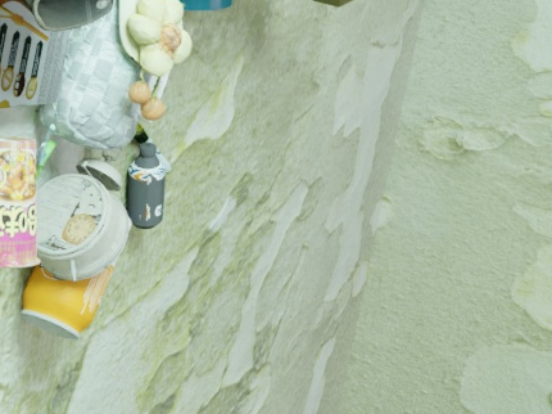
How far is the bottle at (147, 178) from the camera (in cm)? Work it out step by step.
Edge pixels: (151, 141), (140, 228)
Physical span: about 10.7 cm
Apparent span = sqrt((151 - 140)^2 + (228 - 141)^2) = 88 px
Focal length: about 1180 px
Distance from the camera = focal length * physical span / apparent span = 1180 * 10.7 / 88 = 143.5 cm
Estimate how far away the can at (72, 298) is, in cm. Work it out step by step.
Edge pixels: (22, 294), (104, 293)
Physical span: about 8.8 cm
Apparent span = sqrt((104 - 22)^2 + (294 - 293)^2) = 82 px
Distance from the camera = focal length * physical span / apparent span = 1180 * 8.8 / 82 = 126.6 cm
